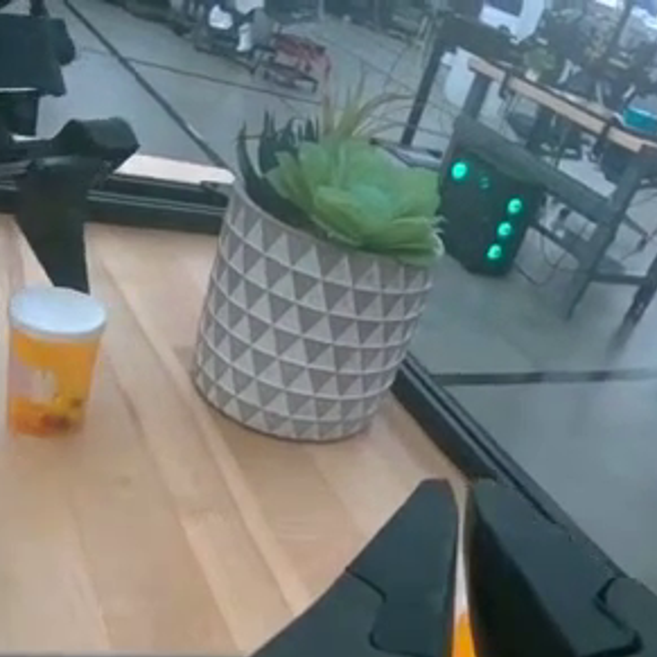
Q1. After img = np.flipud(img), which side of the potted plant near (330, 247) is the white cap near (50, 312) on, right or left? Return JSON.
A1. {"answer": "left"}

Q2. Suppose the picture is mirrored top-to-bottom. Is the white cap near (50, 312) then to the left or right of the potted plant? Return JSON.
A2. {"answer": "left"}

